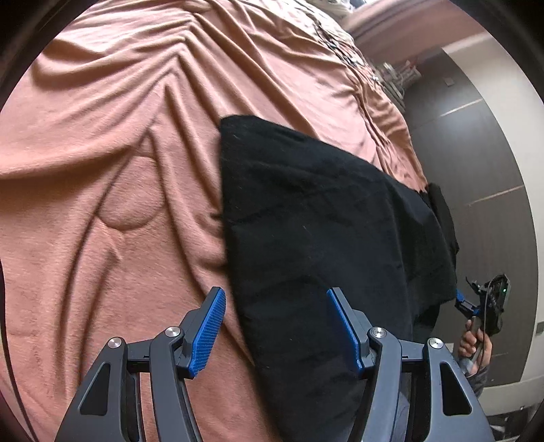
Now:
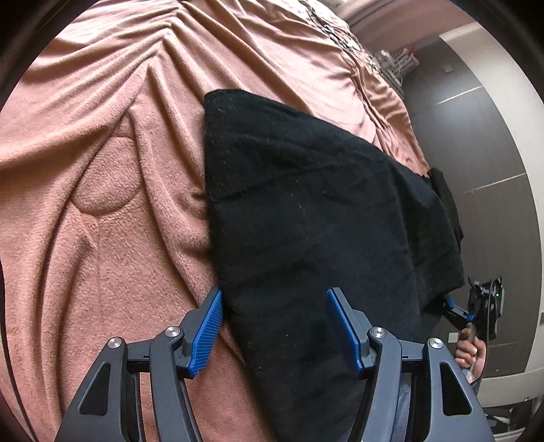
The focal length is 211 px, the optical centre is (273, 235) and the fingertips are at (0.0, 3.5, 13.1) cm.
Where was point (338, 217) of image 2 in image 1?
[338, 235]
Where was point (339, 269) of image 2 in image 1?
[339, 281]
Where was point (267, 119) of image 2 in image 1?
[277, 145]
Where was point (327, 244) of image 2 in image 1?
[328, 260]
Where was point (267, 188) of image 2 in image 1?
[276, 210]
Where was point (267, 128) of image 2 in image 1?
[277, 154]
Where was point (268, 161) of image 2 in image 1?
[278, 185]
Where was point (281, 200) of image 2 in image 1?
[288, 221]
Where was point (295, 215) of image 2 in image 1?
[300, 235]
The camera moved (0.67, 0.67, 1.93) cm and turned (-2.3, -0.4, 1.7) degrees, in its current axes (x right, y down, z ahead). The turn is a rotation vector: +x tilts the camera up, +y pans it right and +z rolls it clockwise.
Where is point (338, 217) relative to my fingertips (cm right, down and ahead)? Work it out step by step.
In image 1: (338, 235)
Lens distortion: small
Corrected for the turn = (338, 235) rotated by (2.3, 0.4, -1.7) degrees = (340, 225)
Disparity in y = 225 − 217 = 8 px, too small to triangulate
Depth by eye ≈ 16.6 cm
Right of the camera ≈ 5.3 cm
Down from the camera ≈ -1.5 cm
Offset = (right, down, depth) − fingertips = (5.3, -1.5, 16.6) − (0.0, 3.5, 13.1) = (5.3, -5.0, 3.5) cm
Between the fingers? no
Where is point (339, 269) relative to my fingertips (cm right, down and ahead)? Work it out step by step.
In image 1: (339, 281)
Lens distortion: small
Corrected for the turn = (339, 281) rotated by (2.3, 0.4, -1.7) degrees = (341, 270)
Disparity in x = 341 − 339 = 2 px, too small to triangulate
Depth by eye ≈ 15.0 cm
Right of the camera ≈ 4.9 cm
Down from the camera ≈ 2.5 cm
Offset = (right, down, depth) − fingertips = (4.9, 2.5, 15.0) − (0.0, 3.5, 13.1) = (4.9, -1.0, 1.9) cm
Between the fingers? no
